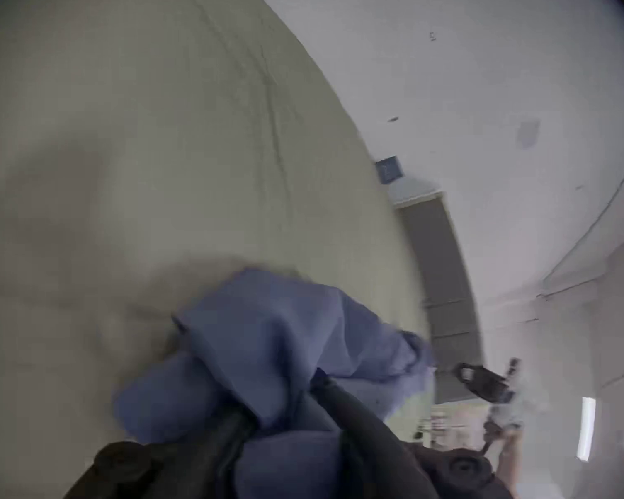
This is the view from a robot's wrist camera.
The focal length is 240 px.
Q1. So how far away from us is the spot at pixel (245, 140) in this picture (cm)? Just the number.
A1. 20.3

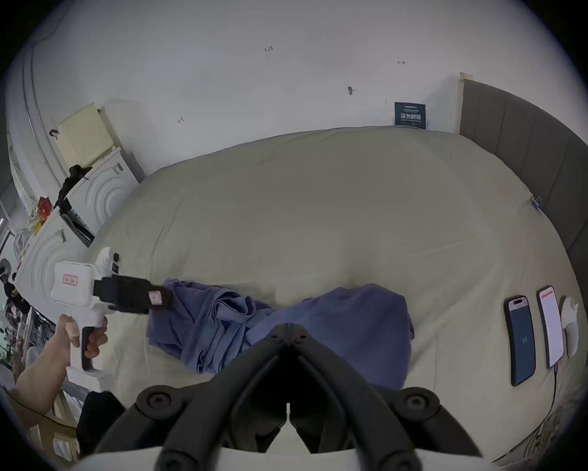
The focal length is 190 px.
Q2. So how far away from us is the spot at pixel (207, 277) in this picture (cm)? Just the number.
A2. 32.7

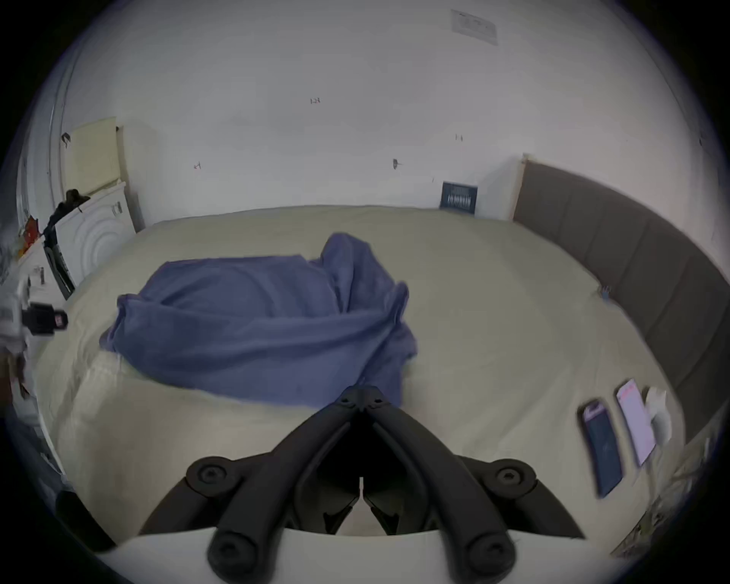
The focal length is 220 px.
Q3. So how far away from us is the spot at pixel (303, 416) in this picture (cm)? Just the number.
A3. 19.2

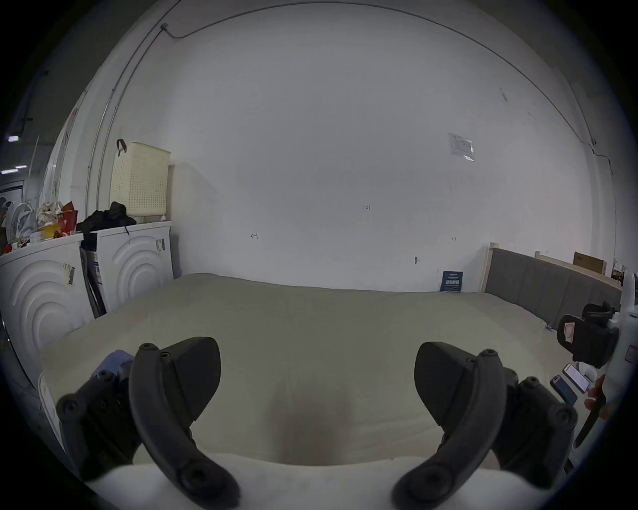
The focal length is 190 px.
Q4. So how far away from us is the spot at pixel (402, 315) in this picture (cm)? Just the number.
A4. 72.6

